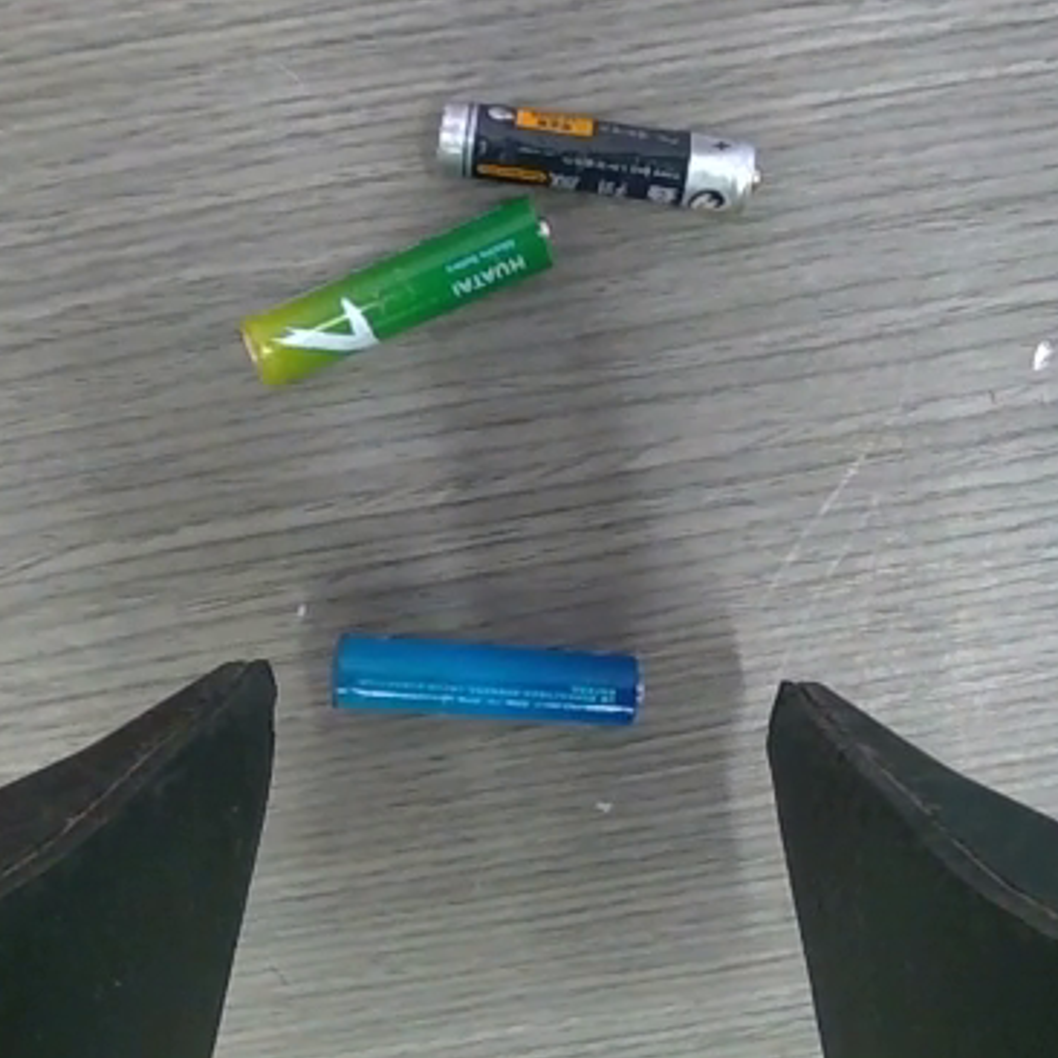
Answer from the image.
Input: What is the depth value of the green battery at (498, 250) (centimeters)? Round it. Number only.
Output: 15
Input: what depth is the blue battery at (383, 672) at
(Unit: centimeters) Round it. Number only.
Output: 16
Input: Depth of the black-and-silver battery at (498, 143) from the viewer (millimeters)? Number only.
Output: 147
